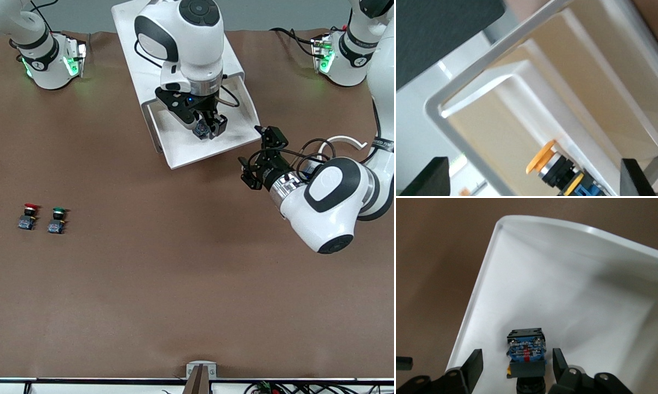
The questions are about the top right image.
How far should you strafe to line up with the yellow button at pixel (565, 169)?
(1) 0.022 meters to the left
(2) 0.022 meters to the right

2

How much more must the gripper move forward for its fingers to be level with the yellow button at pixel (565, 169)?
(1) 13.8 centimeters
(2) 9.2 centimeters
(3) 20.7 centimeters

2

